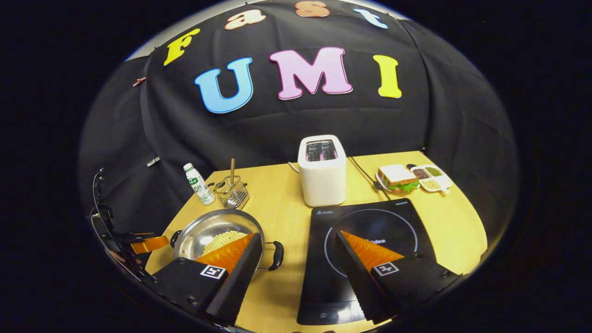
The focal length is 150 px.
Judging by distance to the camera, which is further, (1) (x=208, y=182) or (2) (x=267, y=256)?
(1) (x=208, y=182)

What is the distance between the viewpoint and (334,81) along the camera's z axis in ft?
1.85

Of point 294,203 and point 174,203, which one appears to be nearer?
point 294,203

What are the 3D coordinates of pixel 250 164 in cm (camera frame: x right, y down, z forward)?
(-26.1, -3.7, 83.0)

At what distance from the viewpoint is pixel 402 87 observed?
547 mm

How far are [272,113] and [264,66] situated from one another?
0.28 meters

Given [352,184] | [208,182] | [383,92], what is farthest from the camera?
[208,182]

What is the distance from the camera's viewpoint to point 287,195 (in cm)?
53.4

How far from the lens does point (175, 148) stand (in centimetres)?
68.4

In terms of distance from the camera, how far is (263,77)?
1.814ft

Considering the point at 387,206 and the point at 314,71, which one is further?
the point at 314,71

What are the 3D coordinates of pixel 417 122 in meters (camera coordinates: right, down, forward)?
(0.772, -0.342, 0.670)

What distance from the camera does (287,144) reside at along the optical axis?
0.76 meters

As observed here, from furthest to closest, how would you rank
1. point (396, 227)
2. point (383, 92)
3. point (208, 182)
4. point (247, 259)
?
point (208, 182) > point (383, 92) > point (396, 227) > point (247, 259)

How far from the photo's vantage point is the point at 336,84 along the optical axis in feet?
1.88

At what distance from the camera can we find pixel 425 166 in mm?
452

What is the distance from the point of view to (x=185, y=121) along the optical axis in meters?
0.62

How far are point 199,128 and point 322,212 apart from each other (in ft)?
2.56

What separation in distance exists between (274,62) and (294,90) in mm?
193

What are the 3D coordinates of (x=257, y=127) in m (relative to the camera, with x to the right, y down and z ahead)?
(-0.194, -0.242, 0.705)

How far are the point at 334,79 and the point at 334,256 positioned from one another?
747mm

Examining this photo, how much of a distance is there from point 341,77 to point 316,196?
1.992ft

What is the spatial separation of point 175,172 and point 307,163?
918 millimetres
